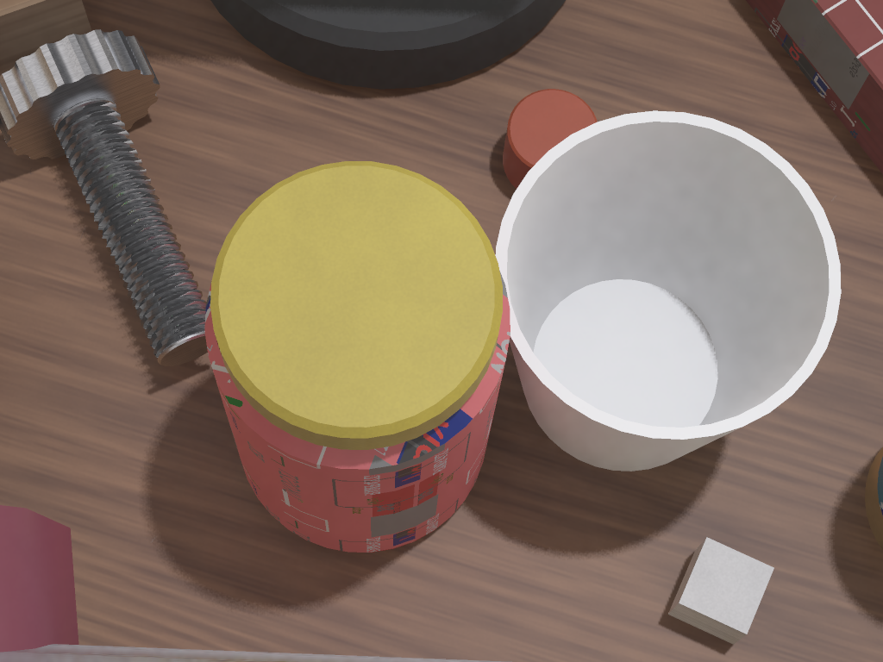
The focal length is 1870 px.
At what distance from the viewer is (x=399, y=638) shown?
53.1cm

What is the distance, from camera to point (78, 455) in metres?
0.54

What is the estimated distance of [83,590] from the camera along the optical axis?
0.53m

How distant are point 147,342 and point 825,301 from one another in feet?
0.67

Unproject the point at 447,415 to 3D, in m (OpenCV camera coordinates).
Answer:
(0.001, 0.019, 0.425)

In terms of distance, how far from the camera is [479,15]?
55.2cm

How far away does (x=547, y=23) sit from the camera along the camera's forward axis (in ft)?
1.94

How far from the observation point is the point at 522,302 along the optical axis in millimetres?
512

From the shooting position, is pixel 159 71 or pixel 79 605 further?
pixel 159 71

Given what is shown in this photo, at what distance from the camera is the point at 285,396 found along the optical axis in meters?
0.42

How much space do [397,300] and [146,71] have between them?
0.16 metres

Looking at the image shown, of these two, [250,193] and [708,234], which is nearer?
[708,234]

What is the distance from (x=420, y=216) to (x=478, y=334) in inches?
1.23

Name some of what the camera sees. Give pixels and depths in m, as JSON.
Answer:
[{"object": "bolt", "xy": [90, 126], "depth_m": 0.539}, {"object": "cube", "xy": [721, 590], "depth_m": 0.518}]

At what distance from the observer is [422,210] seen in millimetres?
430

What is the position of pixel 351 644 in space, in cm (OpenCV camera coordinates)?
(-2.6, 8.9, 53.1)

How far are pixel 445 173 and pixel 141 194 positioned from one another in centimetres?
9.5

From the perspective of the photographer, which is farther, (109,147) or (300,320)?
(109,147)
